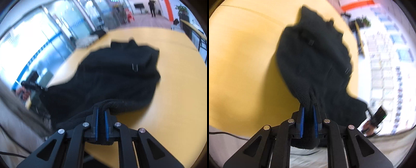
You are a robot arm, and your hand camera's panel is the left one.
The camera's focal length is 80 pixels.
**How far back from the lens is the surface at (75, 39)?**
254 centimeters.

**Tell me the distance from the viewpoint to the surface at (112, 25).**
305 centimeters.

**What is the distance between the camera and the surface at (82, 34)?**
233 centimeters.

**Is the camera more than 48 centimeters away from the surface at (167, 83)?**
Nope.

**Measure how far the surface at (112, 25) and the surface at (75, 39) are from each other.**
211 centimeters.

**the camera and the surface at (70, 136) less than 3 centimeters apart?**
Nope.

